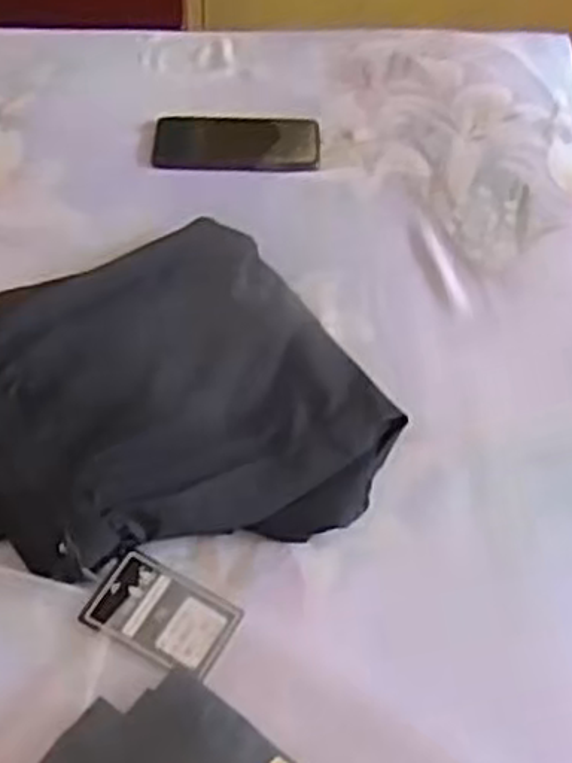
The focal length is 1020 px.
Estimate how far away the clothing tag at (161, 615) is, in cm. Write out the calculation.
Edges: (100, 582), (223, 650)
Physical span across the line of sight ≈ 8.7 cm
Span in pixels = √((223 - 100)² + (650 - 582)²) = 141 px
Distance = focal length · physical span / span in pixels = 1020 · 8.7 / 141 = 62.9 cm
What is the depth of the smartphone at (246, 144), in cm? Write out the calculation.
Edges: (152, 142), (320, 145)
Physical span across the line of sight ≈ 15.7 cm
Span in pixels = √((320 - 152)² + (145 - 142)²) = 168 px
Distance = focal length · physical span / span in pixels = 1020 · 15.7 / 168 = 95.3 cm
